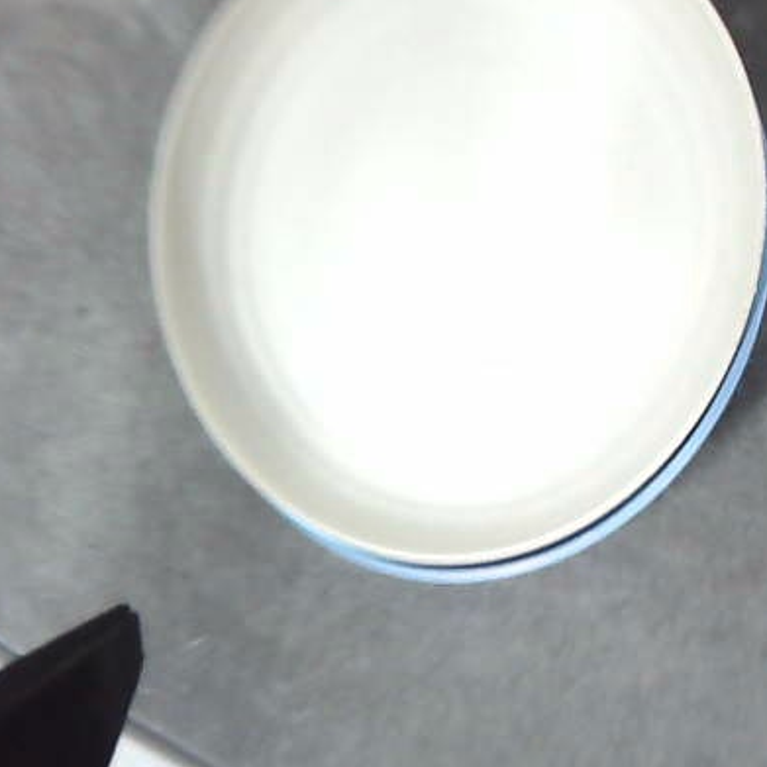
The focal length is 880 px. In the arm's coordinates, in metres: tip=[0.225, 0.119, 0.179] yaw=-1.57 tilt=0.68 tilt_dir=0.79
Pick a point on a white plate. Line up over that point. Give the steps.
White plate: at (460, 230)
Spot straight below the gripper: (730, 565)
Offset right in the picture ≈ -0.081 m
Offset up in the picture ≈ 0.106 m
Picture right, in the arm's axes = (cos(yaw), sin(yaw)) = (cos(-1.57), sin(-1.57)) = (0.001, -1.000)
Picture up, in the arm's axes = (-sin(yaw), cos(yaw)) = (1.000, 0.001)
Move = offset right · picture right + offset up · picture up = -0.081 · (0.001, -1.000) + 0.106 · (1.000, 0.001) = (0.106, 0.081) m
Target = tip + move = (0.225, 0.119) + (0.106, 0.081) = (0.331, 0.200) m
Distance to move = √(0.106² + 0.081²) = 0.133 m
Lined up already (within 0.02 m)? 0.133 ≥ 0.02, so no
